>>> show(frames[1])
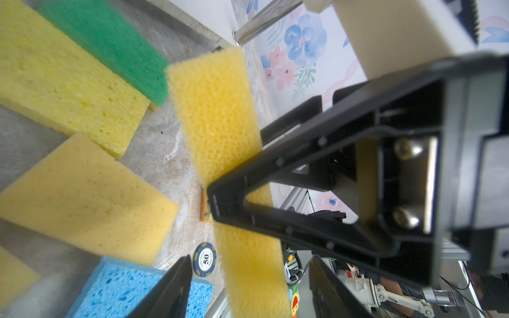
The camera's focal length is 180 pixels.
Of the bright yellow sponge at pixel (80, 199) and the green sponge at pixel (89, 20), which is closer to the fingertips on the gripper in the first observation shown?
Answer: bright yellow sponge
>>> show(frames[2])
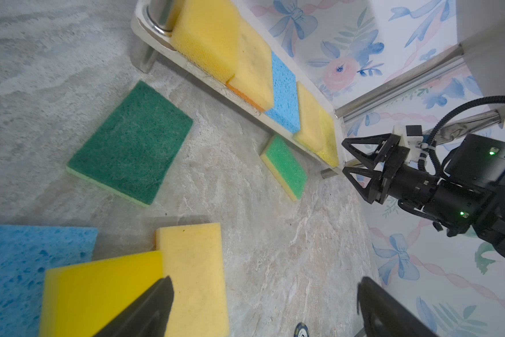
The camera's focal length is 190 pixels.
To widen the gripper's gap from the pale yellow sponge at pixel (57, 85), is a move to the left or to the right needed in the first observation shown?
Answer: right
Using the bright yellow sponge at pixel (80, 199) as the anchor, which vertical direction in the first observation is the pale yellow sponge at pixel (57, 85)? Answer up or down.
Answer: up
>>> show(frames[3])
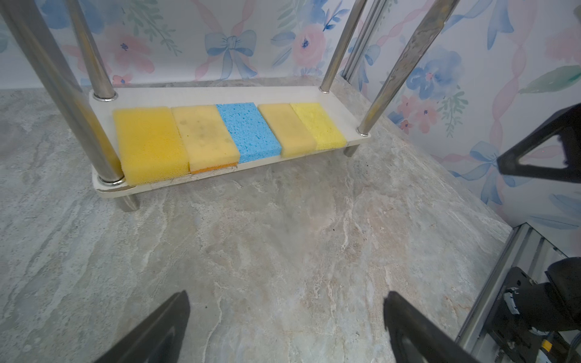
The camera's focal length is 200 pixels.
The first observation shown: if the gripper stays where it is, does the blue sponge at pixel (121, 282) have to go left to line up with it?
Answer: no
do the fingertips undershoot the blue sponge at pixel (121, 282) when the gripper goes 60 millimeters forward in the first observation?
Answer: no
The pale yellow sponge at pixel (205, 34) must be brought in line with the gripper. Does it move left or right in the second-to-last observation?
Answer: right
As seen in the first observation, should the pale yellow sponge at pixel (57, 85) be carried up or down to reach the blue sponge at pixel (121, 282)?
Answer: down
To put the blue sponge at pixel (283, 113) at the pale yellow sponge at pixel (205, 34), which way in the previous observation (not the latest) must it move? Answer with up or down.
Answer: up
